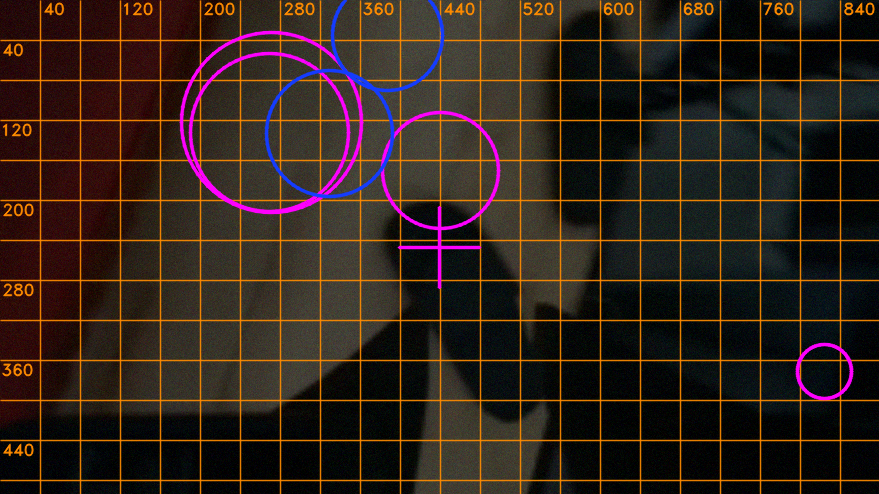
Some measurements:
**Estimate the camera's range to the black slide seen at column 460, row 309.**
397 millimeters

